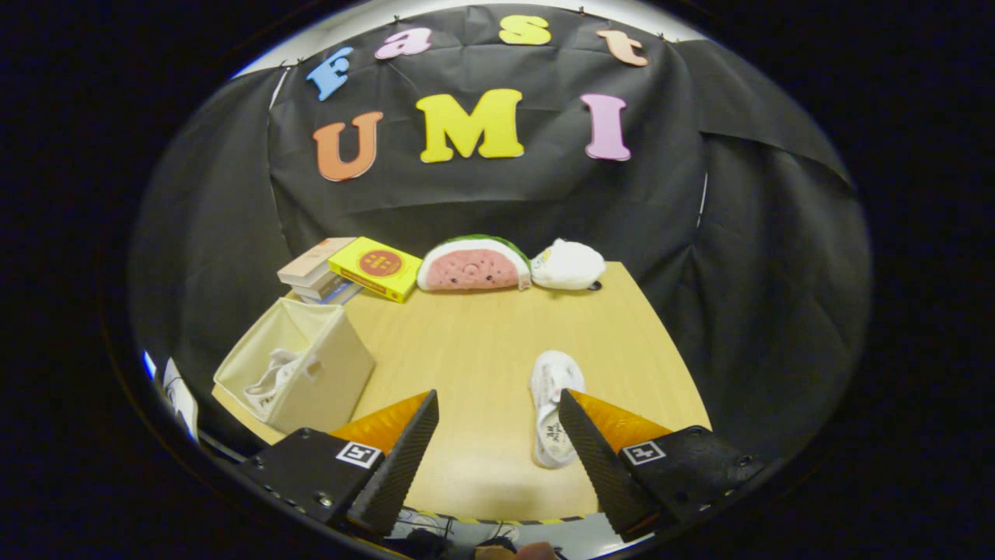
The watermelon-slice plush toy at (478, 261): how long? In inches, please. That's around 10.7 inches.
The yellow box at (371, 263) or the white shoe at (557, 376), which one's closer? Closer: the white shoe
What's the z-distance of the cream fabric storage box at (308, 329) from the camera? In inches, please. About 15.4 inches.
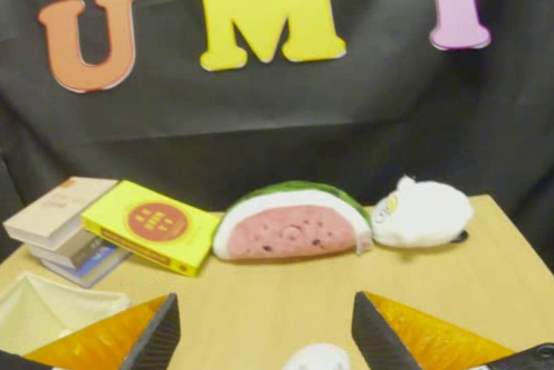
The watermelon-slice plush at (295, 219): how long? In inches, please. That's around 10.5 inches.
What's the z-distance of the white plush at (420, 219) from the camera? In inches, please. About 23.1 inches.
